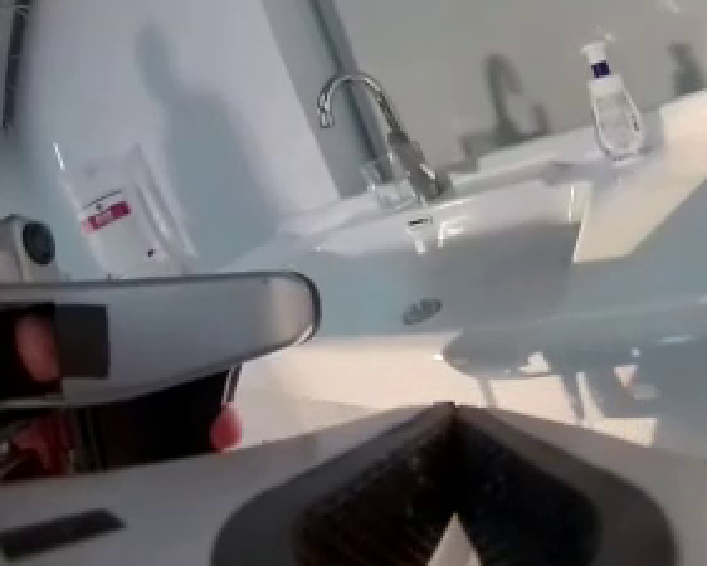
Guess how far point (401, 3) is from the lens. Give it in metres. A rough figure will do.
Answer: about 0.67m
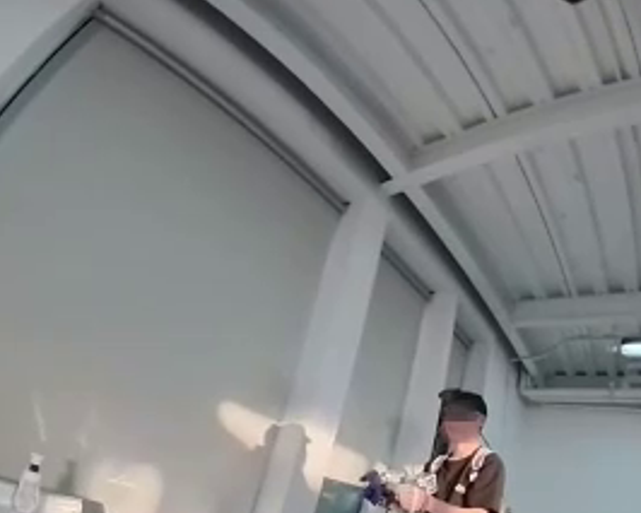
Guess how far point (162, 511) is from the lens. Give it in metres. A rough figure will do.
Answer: about 0.96m
